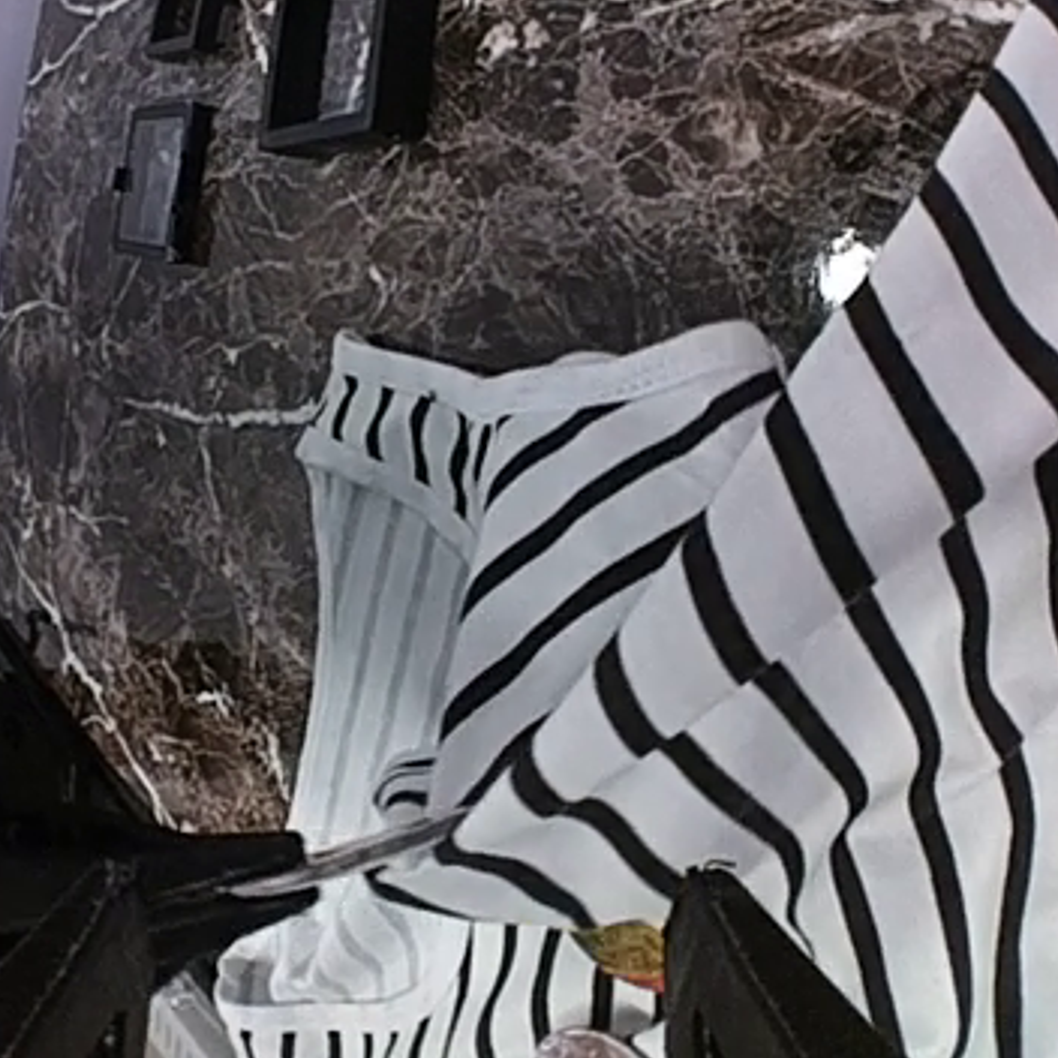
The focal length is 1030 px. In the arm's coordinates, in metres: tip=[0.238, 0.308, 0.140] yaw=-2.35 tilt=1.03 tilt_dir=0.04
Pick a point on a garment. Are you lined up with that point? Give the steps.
Garment: at (1008, 665)
Where the gripper would land if it went straight down: (909, 752)
Gap right in the picture ≈ 0.019 m
Gap up in the picture ≈ 0.016 m
Picture right, in the arm's axes = (cos(yaw), sin(yaw)) = (cos(-2.35), sin(-2.35)) = (-0.703, -0.711)
Picture up, in the arm's axes = (-sin(yaw), cos(yaw)) = (0.711, -0.703)
Move = gap right × picture right + gap up × picture up = 0.019 × (-0.703, -0.711) + 0.016 × (0.711, -0.703) = (-0.002, -0.025) m
New position = tip + move = (0.238, 0.308) + (-0.002, -0.025) = (0.236, 0.283) m
Distance to move = √((-0.002)² + (-0.025)²) = 0.025 m
Lined up (within 0.02 m)? 0.025 ≥ 0.02, so no
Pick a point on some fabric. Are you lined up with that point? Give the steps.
Fabric: at (545, 494)
Where the gripper would land if it went straight down: (909, 752)
Gap right in the picture ≈ -0.065 m
Gap up in the picture ≈ 0.053 m
Picture right, in the arm's axes = (cos(yaw), sin(yaw)) = (cos(-2.35), sin(-2.35)) = (-0.703, -0.711)
Picture up, in the arm's axes = (-sin(yaw), cos(yaw)) = (0.711, -0.703)
Move = gap right × picture right + gap up × picture up = -0.065 × (-0.703, -0.711) + 0.053 × (0.711, -0.703) = (0.083, 0.009) m
New position = tip + move = (0.238, 0.308) + (0.083, 0.009) = (0.321, 0.317) m
Distance to move = √(0.083² + 0.009²) = 0.083 m
Lined up (within 0.02 m)? 0.083 ≥ 0.02, so no
